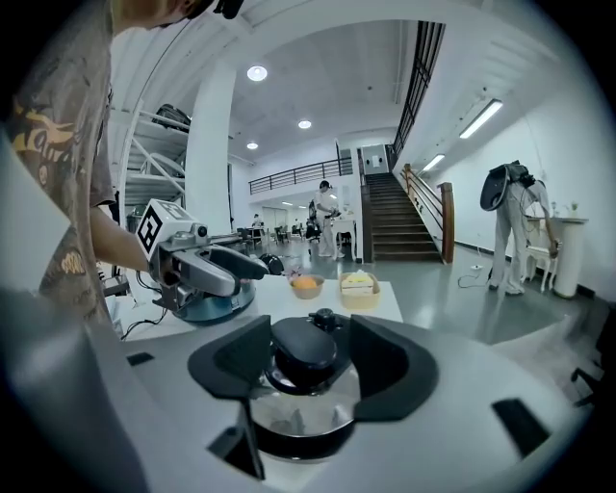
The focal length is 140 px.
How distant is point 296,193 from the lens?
677.5cm

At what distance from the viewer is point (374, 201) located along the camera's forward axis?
13.069ft

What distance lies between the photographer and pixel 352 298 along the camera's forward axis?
0.358 metres

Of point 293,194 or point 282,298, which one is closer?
point 282,298

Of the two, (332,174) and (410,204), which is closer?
(410,204)

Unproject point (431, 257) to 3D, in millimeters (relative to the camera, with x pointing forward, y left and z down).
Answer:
(2041, -2131, 261)

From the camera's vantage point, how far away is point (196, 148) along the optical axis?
0.756 m

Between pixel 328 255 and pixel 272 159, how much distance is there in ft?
20.711

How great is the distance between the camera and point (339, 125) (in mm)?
5289

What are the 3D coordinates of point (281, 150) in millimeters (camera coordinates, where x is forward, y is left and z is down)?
(6679, 1348, -4726)

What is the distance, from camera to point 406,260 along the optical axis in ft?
7.289

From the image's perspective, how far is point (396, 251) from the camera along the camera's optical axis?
7.902ft

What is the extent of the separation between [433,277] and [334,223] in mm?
1808

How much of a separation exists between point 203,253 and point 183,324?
28.8cm

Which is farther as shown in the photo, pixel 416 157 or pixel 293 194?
pixel 293 194

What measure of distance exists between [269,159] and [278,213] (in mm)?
2967

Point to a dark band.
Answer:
(298, 446)

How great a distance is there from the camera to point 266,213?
6918mm
